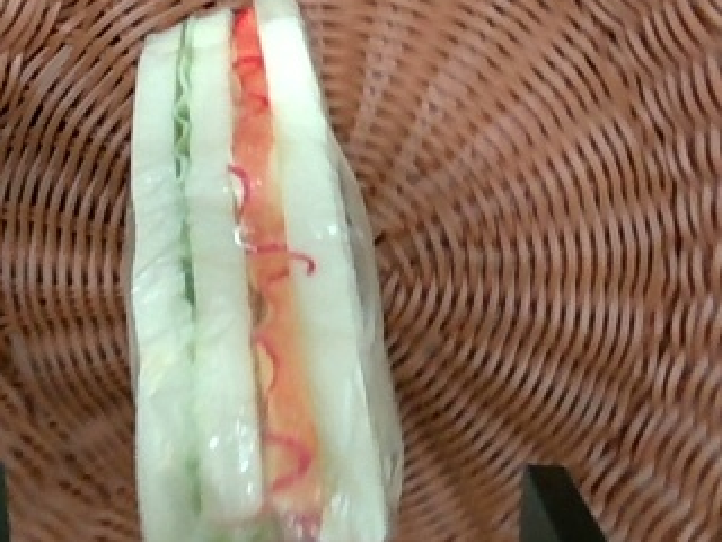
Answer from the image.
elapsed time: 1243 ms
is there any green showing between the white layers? yes, there's a thin wavy green strip between them.
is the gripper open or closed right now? the gripper looks open, with its dark tips wide apart at the bottom edges.
depth of the basket at pixel [623, 213]
I need it in cm. No need to be exact. 27
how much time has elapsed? 1243 ms
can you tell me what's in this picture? a layered sandwich in clear plastic wrap lies on a brown woven wicker surface, with dark gripper tips at the bottom edges.
